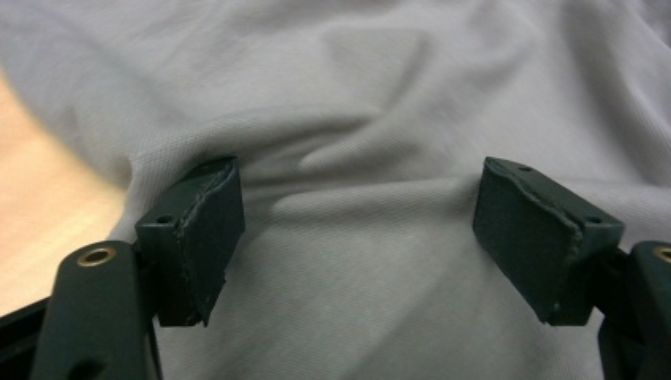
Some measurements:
Please determine how far apart the point at (89, 236) and the point at (344, 195) are. Measure in inches. Number only.
Answer:
3.5
Which sits further from the lens, the point at (344, 195) or the point at (587, 230)?
Answer:
point at (344, 195)
Out of the point at (348, 60) and the point at (284, 309), which one is the farther away?
Answer:
point at (348, 60)
